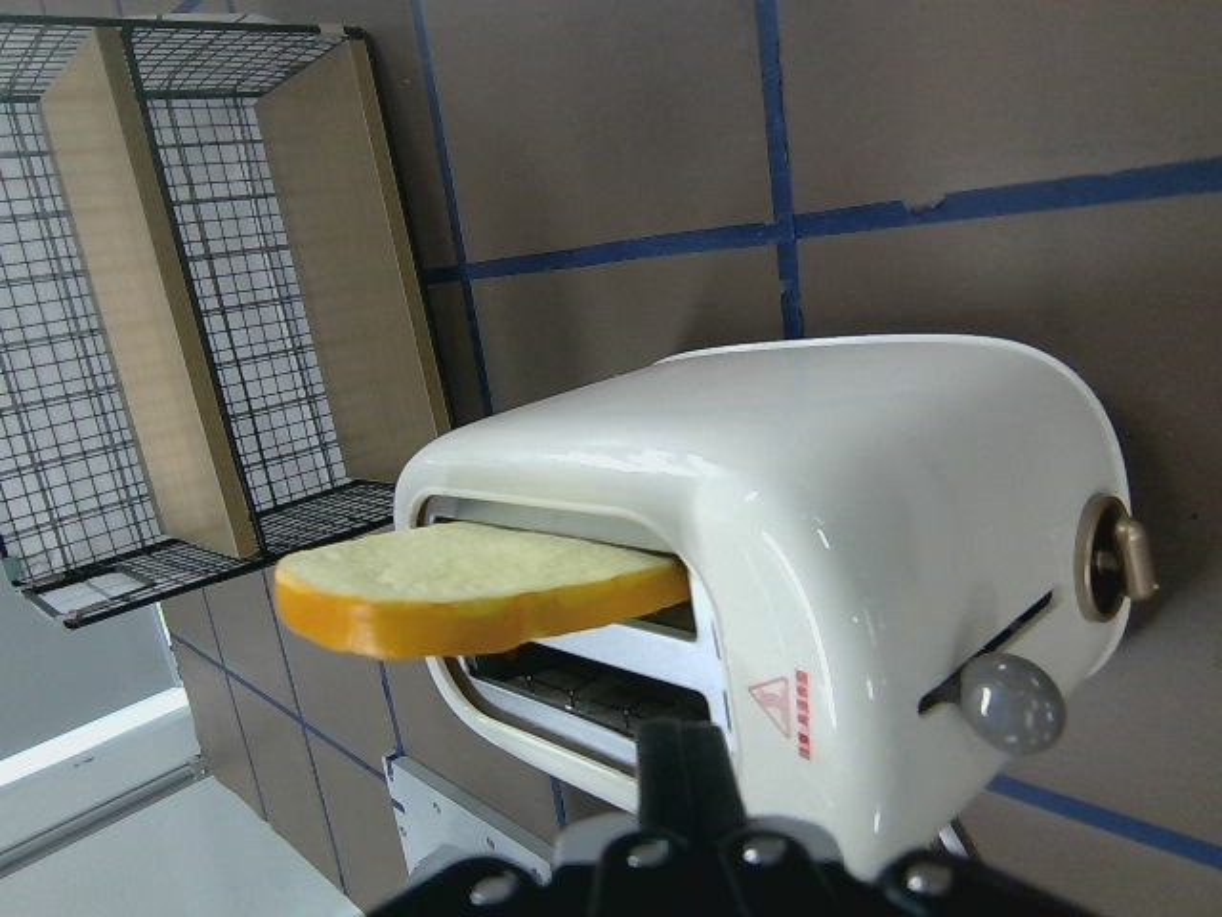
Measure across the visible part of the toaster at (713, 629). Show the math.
Real size ~ 25.1 cm
Endpoints: (442, 692), (1142, 531)
Apparent size = sqrt((1142 - 442)**2 + (692 - 531)**2) = 718 px
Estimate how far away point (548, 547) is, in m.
0.26
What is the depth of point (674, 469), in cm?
23.2
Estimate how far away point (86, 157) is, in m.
0.51
